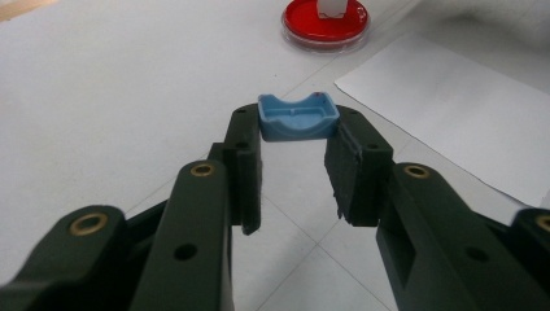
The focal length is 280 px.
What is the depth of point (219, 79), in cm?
23.1
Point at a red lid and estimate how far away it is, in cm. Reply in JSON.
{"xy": [310, 27], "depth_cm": 24.7}
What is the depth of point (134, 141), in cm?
19.7
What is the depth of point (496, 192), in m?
0.17
